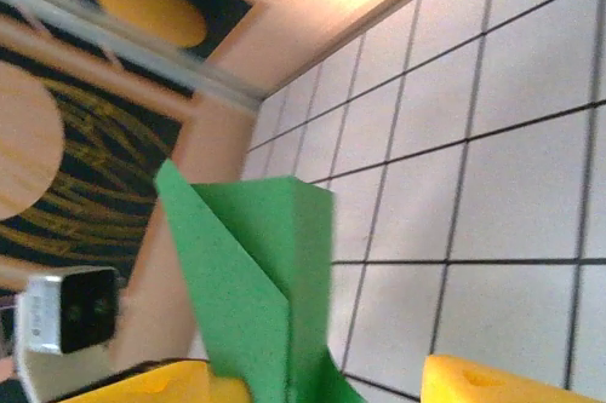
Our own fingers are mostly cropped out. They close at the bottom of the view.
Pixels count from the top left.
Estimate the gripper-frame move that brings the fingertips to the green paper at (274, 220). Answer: 1.6 centimetres to the left, then 3.6 centimetres down, then 13.5 centimetres forward
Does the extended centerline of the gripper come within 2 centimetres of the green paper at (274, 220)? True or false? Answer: false
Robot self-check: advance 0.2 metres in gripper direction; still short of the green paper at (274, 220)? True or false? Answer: false
